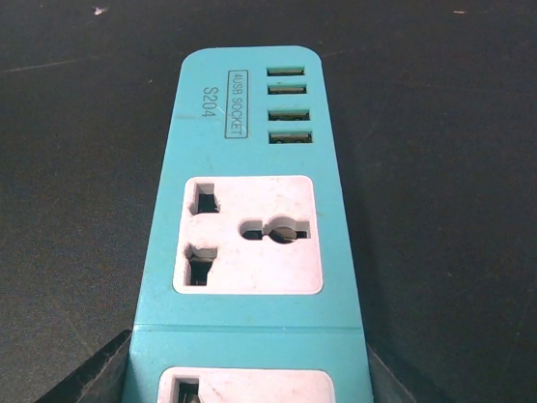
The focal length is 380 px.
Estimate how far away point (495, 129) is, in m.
0.157
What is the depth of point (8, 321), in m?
0.113
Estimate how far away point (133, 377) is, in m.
0.076
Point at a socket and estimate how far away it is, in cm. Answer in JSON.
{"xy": [253, 245], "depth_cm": 9.1}
